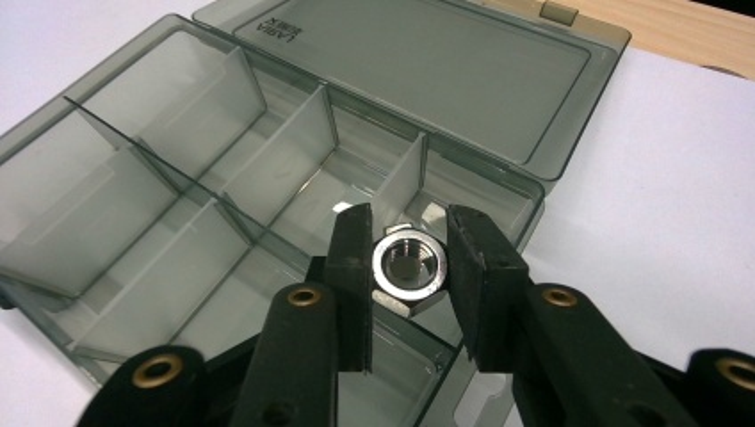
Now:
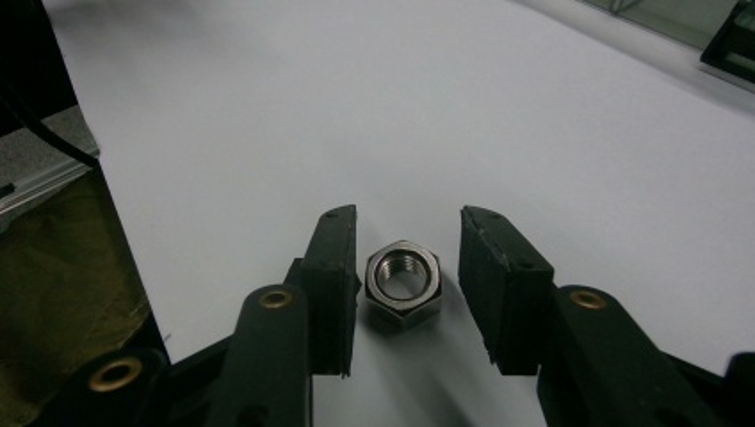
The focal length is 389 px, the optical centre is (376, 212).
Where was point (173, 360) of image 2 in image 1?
on the gripper
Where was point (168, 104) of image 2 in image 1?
out of view
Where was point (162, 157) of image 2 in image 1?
out of view
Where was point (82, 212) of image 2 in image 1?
out of view
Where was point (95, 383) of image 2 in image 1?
on the gripper
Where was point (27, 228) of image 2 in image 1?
out of view
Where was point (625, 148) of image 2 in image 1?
out of view
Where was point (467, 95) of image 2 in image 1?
out of view
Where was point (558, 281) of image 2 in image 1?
on the gripper
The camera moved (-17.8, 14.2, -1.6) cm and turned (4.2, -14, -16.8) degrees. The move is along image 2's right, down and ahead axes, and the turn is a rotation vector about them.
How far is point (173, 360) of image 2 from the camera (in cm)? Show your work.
Match in image 1: it moves with the camera, so can't triangulate
Estimated depth ~ 10.4 cm
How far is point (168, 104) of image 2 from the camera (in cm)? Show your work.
Match in image 1: out of view, so can't triangulate
Estimated depth ~ 18.3 cm
